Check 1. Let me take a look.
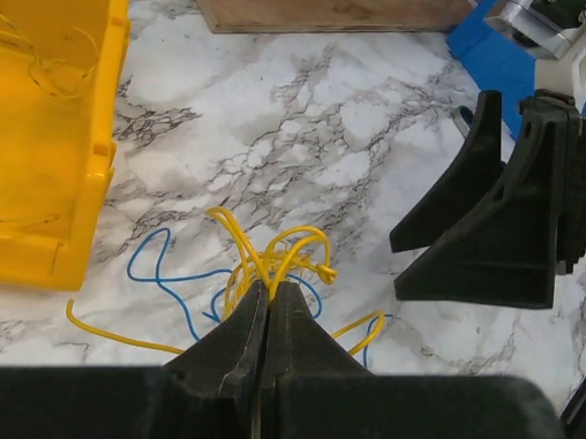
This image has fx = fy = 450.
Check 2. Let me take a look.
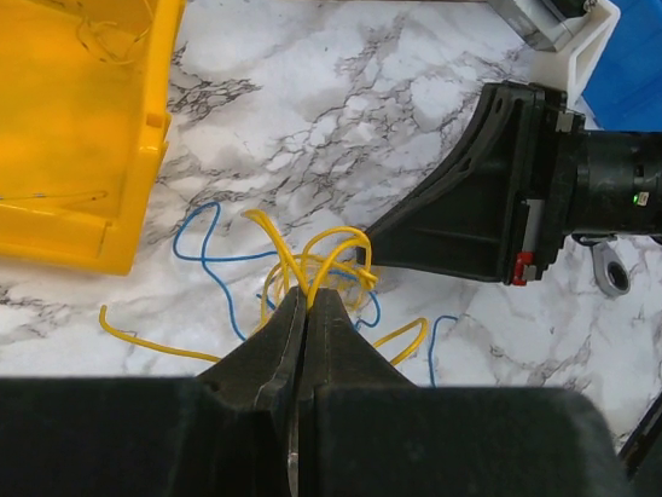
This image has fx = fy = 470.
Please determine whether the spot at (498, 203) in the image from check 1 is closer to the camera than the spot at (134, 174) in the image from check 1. Yep.
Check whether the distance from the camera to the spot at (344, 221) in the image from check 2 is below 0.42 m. Yep.
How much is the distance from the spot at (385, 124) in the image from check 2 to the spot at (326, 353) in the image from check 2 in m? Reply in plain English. I get 0.321 m.
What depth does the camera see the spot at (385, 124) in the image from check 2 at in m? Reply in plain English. Approximately 0.386 m.
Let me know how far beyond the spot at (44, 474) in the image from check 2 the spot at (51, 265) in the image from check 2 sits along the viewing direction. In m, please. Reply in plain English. It's 0.211 m farther away.
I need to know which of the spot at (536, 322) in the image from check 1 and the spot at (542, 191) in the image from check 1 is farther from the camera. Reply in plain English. The spot at (536, 322) in the image from check 1 lies farther out.
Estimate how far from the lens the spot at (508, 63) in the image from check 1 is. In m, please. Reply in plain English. Around 0.552 m.
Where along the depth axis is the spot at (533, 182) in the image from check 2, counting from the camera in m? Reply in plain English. Estimated at 0.238 m.
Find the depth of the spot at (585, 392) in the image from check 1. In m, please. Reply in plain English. That's 0.427 m.
